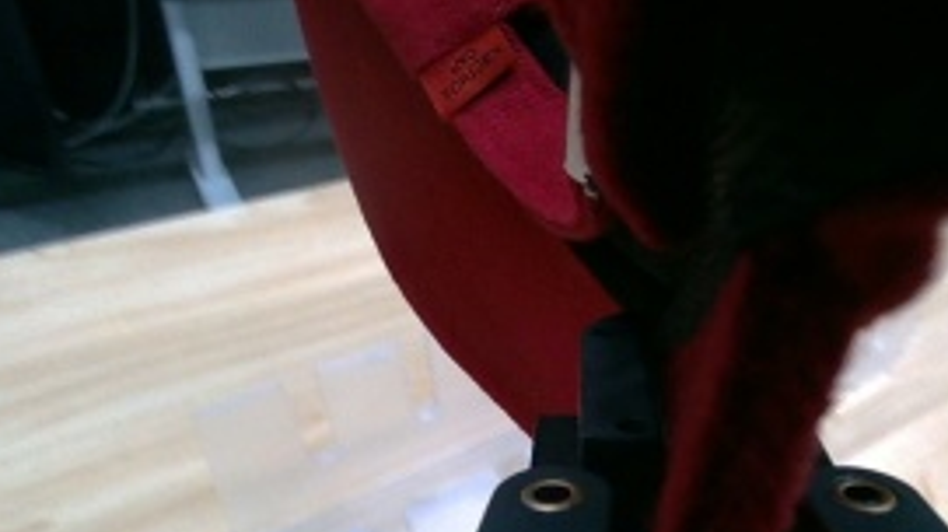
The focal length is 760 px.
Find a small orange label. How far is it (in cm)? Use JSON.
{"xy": [470, 68], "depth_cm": 13.5}
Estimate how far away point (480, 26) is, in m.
0.133
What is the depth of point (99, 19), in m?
1.447
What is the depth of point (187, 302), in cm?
35.1
